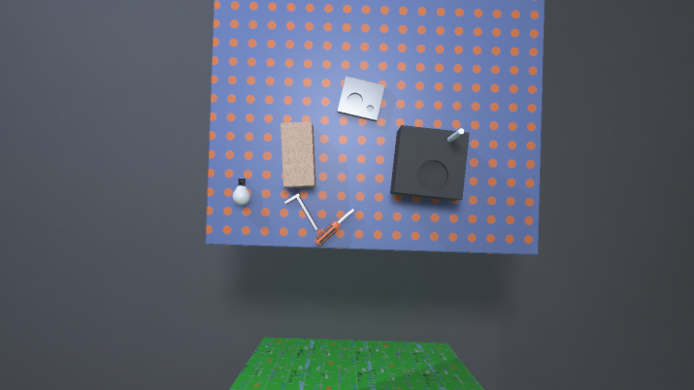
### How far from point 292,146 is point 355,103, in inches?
5.4 inches

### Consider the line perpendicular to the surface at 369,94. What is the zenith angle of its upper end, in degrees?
0 deg

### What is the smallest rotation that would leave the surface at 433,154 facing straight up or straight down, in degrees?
1 deg

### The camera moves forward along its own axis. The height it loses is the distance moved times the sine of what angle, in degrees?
87 deg

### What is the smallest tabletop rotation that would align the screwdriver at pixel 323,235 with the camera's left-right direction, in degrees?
42 deg

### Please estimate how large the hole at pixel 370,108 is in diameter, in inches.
0.5 inches

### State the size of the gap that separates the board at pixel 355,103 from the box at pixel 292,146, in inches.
1.9 inches

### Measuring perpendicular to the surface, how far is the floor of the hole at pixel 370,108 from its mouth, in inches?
0.3 inches

